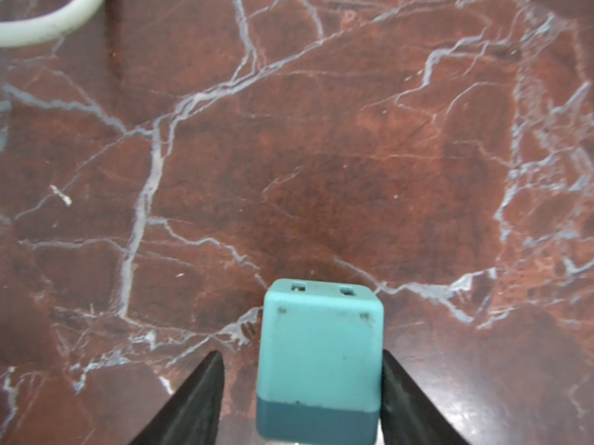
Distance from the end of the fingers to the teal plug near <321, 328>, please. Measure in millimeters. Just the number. 27
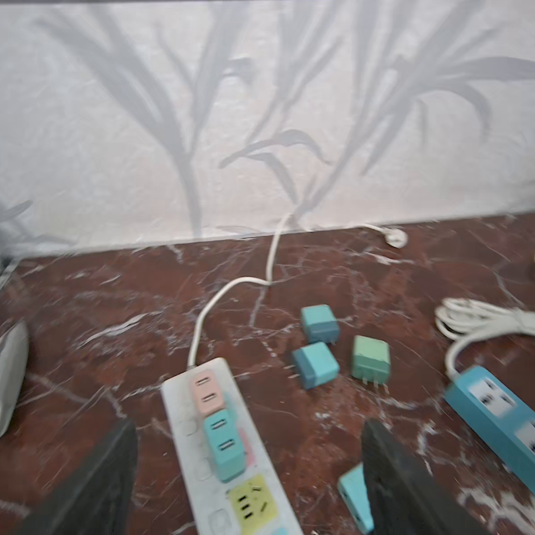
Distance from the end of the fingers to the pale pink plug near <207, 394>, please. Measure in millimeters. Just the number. 209
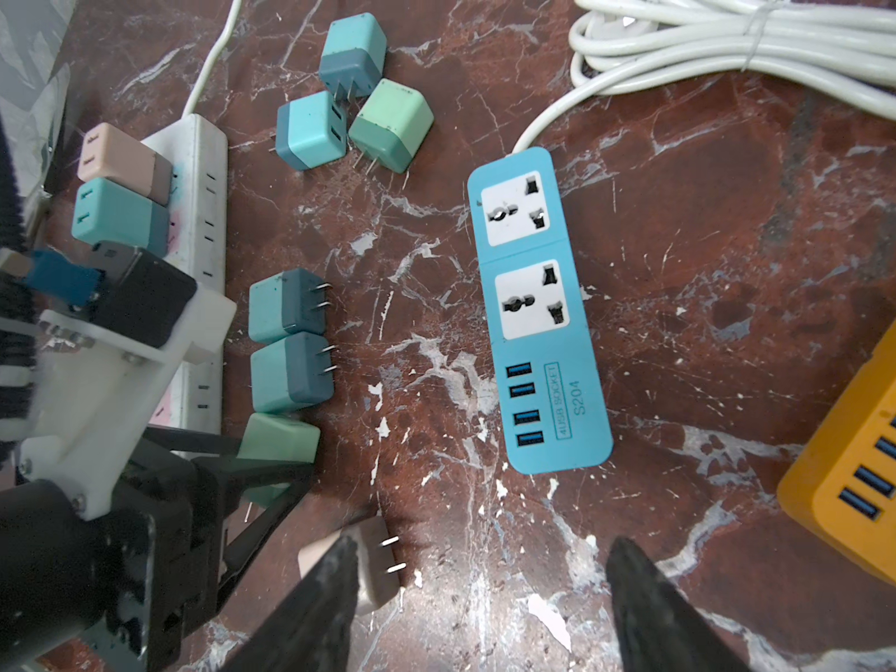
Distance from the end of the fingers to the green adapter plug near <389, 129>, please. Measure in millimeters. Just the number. 246
